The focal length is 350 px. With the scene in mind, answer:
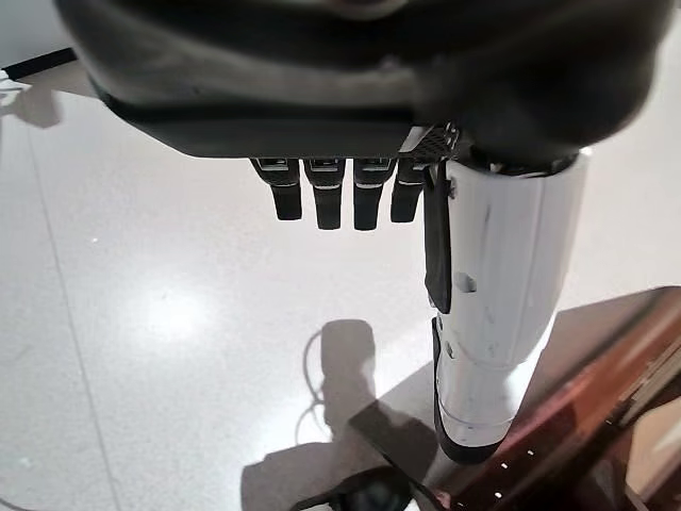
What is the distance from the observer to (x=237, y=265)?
1.911ft

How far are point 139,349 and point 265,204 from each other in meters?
0.306

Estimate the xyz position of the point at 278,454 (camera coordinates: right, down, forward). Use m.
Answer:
(-0.095, 0.271, 0.461)

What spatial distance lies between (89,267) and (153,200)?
153 mm

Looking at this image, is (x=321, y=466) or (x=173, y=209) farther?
(x=173, y=209)

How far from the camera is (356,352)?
0.520m

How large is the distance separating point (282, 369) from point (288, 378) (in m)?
0.016

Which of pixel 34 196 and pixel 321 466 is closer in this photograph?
pixel 321 466

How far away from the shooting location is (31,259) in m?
0.571

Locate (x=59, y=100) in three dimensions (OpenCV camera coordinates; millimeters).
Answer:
(-622, -323, 736)

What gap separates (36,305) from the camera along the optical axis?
21.18 inches

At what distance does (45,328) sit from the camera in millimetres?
523

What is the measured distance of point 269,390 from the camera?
497 mm

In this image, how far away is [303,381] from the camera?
50.2 cm

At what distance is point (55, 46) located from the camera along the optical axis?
0.777 m

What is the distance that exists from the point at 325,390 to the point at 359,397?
0.164 ft
